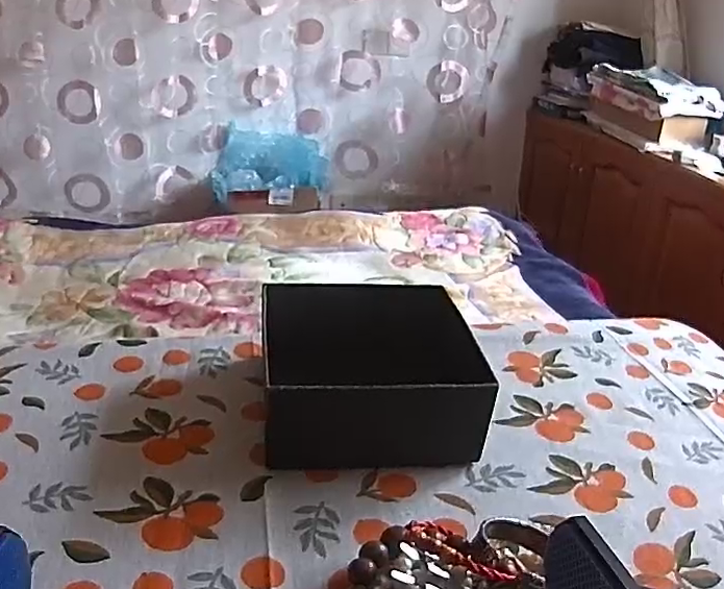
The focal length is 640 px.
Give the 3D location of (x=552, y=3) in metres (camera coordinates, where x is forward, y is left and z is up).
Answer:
(2.177, -0.738, 1.098)

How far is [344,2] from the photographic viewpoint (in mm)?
2014

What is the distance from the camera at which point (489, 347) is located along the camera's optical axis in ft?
1.62

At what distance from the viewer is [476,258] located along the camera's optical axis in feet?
4.81

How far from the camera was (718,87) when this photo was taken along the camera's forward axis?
1.87m

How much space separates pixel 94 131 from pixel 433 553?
202.6 centimetres

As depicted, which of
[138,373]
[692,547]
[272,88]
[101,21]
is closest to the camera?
[692,547]

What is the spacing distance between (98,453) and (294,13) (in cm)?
195.1

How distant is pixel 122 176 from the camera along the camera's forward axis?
80.59 inches

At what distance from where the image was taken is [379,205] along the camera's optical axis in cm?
229.1

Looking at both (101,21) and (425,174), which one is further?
(425,174)

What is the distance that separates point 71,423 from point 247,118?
1.89 metres

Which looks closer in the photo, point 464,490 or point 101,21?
point 464,490

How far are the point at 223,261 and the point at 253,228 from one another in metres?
0.16

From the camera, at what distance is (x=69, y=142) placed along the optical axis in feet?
6.37

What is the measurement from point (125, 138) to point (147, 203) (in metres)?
0.24

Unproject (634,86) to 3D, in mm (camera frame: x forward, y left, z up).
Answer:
(1743, -831, 633)

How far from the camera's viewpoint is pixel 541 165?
2.30 m

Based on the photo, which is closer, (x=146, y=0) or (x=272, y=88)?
(x=146, y=0)

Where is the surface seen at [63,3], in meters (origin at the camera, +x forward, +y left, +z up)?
(1.751, 0.926, 0.960)

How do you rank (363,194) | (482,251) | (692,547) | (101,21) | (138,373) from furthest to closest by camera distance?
(363,194) → (101,21) → (482,251) → (138,373) → (692,547)

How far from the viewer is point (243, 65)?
203.6 centimetres

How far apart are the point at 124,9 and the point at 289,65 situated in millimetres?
584
